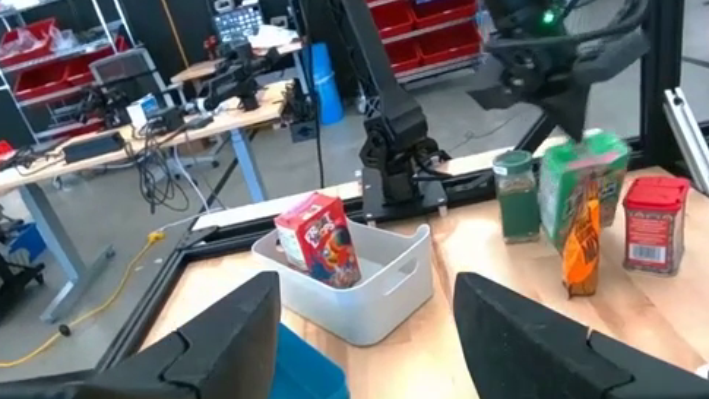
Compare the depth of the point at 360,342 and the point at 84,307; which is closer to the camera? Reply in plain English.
The point at 360,342 is closer to the camera.

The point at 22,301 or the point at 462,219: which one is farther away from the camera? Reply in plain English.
The point at 22,301 is deeper.

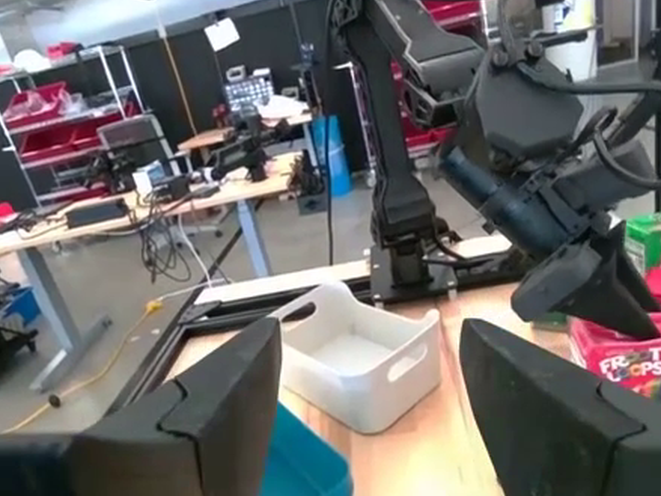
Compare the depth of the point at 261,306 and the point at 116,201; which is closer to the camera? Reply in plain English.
The point at 261,306 is closer to the camera.

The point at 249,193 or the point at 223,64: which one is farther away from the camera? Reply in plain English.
The point at 223,64 is deeper.

